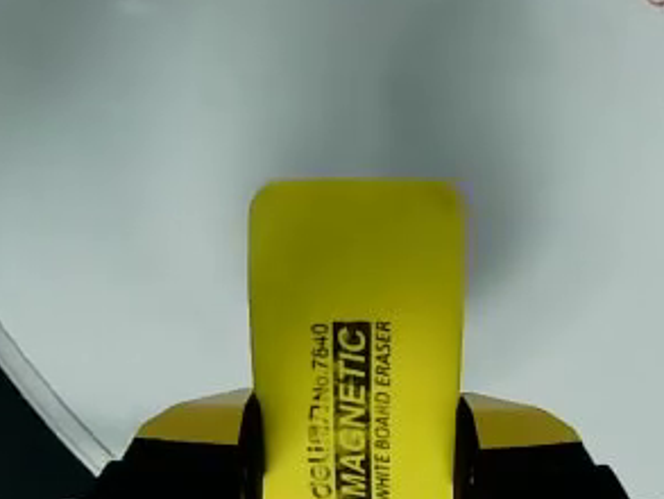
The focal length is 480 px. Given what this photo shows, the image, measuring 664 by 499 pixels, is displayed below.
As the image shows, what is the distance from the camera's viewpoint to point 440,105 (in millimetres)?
176

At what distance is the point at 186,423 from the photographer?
87mm

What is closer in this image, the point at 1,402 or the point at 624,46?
the point at 624,46

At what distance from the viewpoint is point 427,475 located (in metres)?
0.093

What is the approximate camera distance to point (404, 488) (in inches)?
3.65

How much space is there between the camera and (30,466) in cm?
19.3

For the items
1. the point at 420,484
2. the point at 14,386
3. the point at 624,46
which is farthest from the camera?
the point at 14,386

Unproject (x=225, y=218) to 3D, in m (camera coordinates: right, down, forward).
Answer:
(-0.041, -0.011, 0.182)

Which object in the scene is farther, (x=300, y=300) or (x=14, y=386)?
(x=14, y=386)

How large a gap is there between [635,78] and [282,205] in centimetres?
17.2

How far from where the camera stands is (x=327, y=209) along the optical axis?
9.9 cm

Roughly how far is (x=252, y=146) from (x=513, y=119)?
0.103m

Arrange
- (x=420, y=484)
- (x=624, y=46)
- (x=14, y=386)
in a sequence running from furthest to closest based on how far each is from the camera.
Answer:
(x=14, y=386) → (x=624, y=46) → (x=420, y=484)

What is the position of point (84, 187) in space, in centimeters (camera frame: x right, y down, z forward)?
(-10.7, -2.4, 18.6)

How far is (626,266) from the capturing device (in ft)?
0.564

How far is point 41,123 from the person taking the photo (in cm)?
18.8

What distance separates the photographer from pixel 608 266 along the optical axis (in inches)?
6.79

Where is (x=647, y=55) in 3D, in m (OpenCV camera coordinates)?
(0.142, -0.084, 0.168)

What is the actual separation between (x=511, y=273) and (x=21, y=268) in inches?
8.42

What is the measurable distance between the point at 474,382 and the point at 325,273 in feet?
0.359

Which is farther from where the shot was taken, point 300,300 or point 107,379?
point 107,379

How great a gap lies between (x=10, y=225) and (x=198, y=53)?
12.1cm

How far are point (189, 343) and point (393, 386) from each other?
11.5cm
